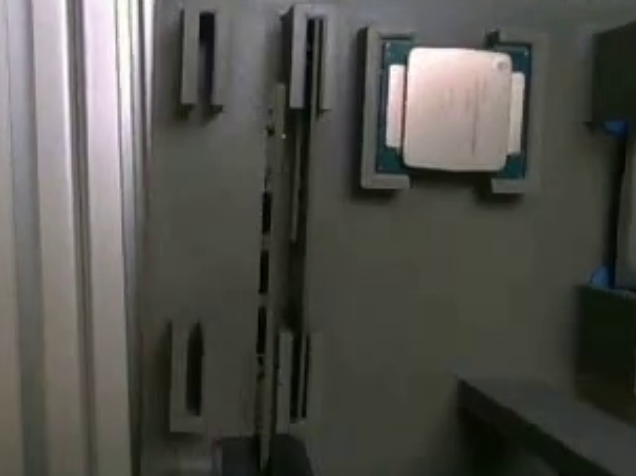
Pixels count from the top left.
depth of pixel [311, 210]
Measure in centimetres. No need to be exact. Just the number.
29
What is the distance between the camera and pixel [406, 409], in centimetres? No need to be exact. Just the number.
31
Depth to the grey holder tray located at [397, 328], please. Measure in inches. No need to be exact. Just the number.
12
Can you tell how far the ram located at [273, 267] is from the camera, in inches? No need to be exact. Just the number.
12
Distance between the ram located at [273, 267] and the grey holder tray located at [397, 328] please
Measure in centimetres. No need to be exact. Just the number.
5
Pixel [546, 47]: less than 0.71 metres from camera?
Yes.
